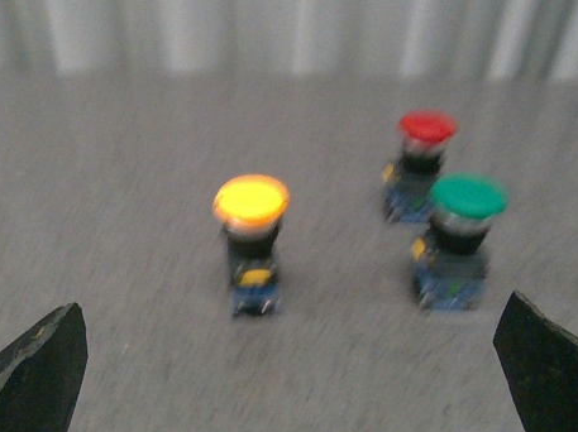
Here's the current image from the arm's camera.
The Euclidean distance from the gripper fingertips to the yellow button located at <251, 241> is 164mm.
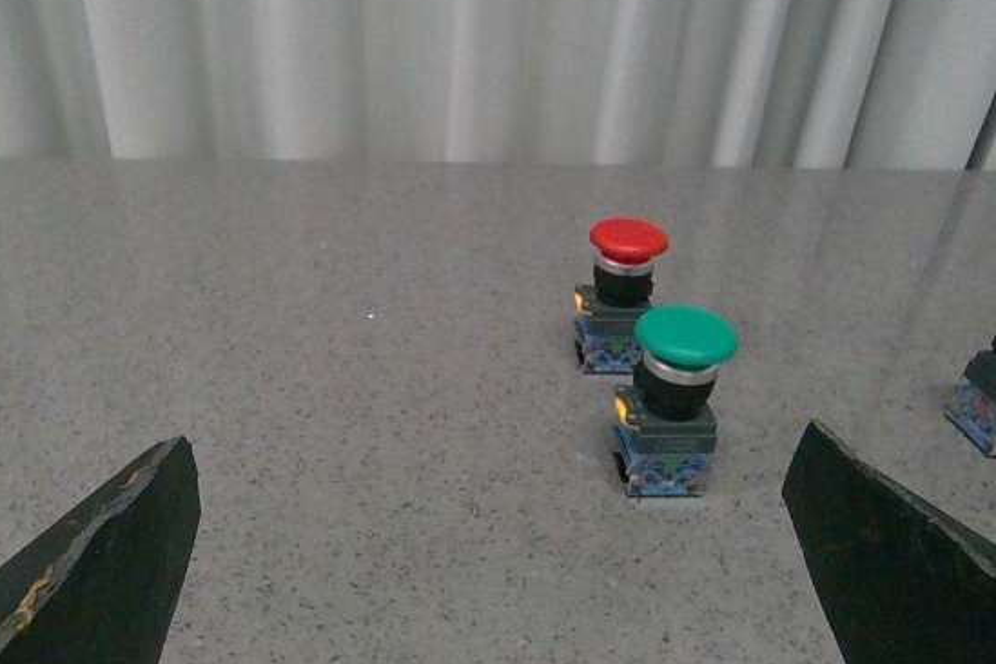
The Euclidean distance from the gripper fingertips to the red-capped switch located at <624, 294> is 275mm.
